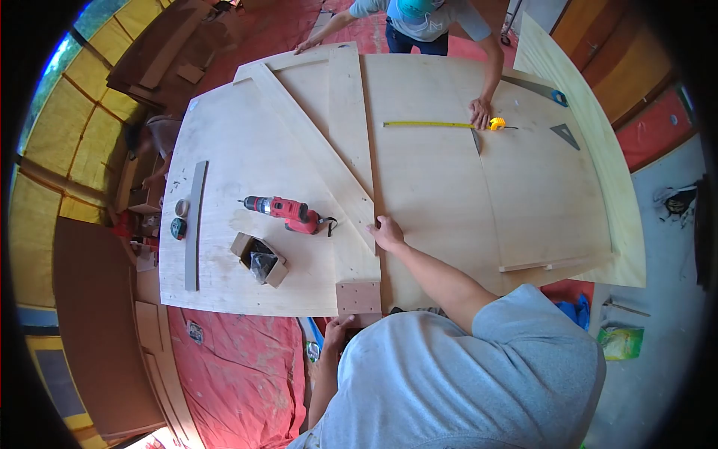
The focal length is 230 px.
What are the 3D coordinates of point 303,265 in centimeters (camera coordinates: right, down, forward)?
(-19.9, 11.8, 78.8)

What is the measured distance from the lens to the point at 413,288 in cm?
75.5

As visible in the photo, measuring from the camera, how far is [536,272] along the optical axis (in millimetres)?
712

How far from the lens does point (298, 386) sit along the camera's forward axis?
1.38 m

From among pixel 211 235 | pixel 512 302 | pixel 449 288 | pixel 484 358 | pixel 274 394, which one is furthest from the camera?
pixel 274 394

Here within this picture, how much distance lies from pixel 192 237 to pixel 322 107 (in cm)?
80.3

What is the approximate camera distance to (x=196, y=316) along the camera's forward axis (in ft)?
5.04

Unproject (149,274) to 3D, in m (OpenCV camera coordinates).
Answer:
(-2.112, 0.421, 1.547)

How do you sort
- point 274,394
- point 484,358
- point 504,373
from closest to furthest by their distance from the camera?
point 504,373 < point 484,358 < point 274,394

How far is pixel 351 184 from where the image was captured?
787 mm

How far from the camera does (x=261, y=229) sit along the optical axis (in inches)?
32.24

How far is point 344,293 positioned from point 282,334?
105.7 cm

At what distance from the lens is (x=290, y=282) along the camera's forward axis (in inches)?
30.65

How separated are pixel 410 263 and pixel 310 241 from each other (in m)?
0.38

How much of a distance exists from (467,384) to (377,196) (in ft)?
2.23

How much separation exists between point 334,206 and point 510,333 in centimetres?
66.7

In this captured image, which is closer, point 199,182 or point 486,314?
point 486,314

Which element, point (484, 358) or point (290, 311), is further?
point (290, 311)

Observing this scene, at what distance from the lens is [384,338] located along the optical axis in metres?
0.42

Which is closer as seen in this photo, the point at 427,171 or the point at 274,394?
the point at 427,171

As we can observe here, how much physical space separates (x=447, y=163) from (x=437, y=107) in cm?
27.4

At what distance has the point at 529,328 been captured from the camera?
209 mm

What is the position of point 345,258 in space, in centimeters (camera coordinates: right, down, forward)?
(-4.9, 8.7, 76.9)
